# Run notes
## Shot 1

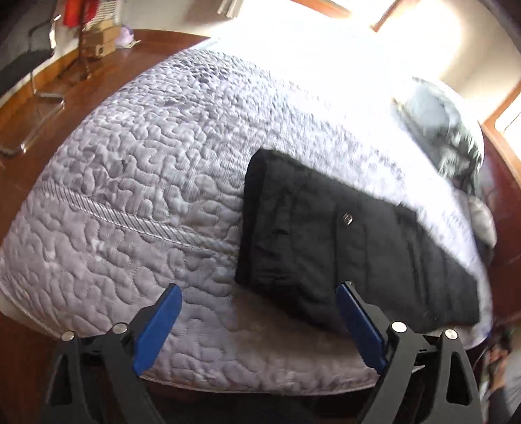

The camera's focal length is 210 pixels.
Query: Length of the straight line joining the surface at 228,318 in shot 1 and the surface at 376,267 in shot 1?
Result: Around 186 mm
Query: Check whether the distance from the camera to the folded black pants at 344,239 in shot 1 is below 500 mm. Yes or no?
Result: Yes
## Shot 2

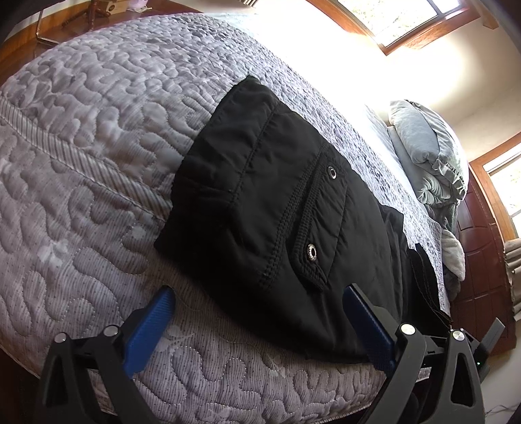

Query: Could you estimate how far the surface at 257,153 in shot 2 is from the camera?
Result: Around 133 mm
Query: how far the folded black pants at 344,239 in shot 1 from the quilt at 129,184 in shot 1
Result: Around 247 mm
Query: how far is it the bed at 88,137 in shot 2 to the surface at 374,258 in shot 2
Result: Around 282 mm
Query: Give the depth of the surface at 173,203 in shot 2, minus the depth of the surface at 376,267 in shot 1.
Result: -116 mm
